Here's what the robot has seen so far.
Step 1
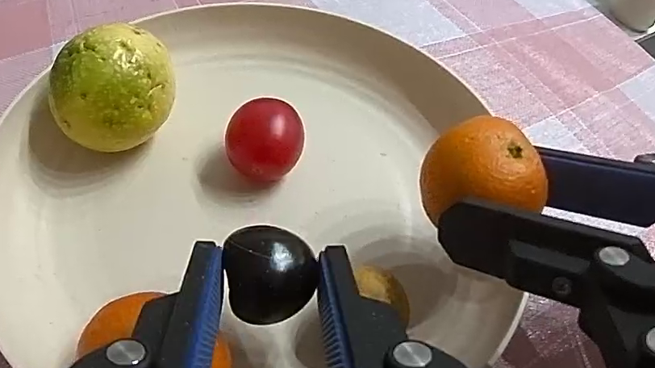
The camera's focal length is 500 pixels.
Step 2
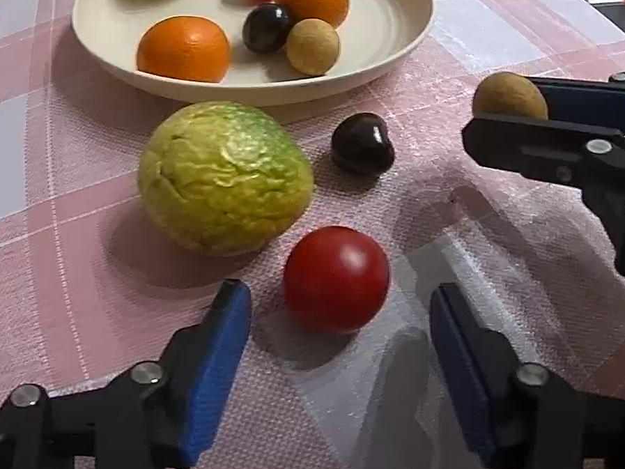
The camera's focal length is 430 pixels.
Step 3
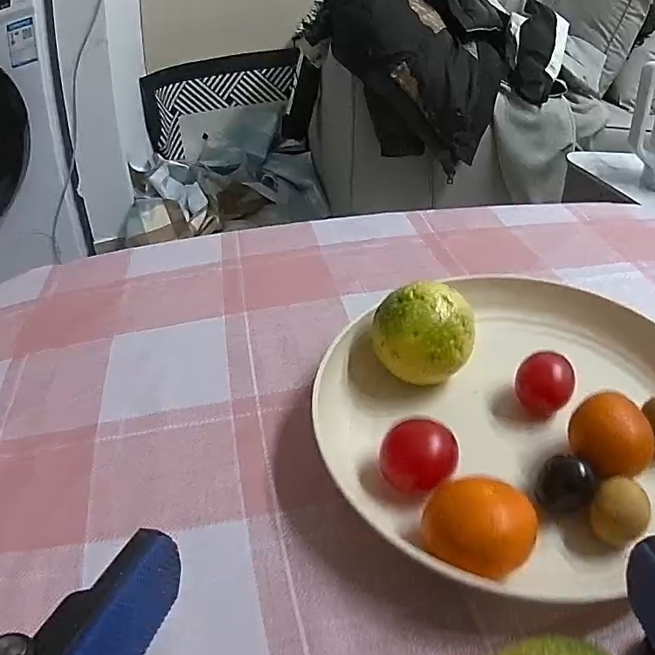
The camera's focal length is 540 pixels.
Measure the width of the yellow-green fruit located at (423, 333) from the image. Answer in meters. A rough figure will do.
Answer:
0.05 metres
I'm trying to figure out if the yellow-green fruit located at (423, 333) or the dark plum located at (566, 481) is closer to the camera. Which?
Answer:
The dark plum
